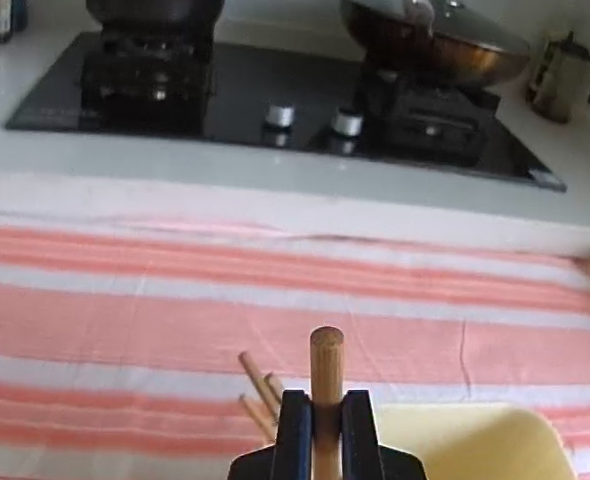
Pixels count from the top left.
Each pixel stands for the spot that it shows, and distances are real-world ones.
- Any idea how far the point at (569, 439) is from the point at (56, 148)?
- 0.586m
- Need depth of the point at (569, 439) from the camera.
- 0.416m
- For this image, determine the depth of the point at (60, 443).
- 0.334m
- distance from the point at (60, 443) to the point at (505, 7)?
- 1.134m
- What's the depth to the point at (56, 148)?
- 0.554m
